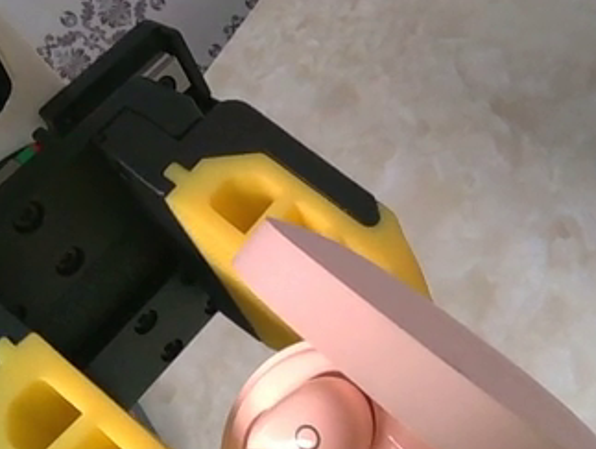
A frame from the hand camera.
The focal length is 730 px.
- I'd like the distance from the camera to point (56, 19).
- about 62 cm
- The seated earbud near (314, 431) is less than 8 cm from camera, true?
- no
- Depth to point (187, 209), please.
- about 13 cm
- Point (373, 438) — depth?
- about 11 cm
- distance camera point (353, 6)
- about 56 cm
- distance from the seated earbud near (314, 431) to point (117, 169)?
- about 7 cm
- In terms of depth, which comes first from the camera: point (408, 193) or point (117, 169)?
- point (117, 169)
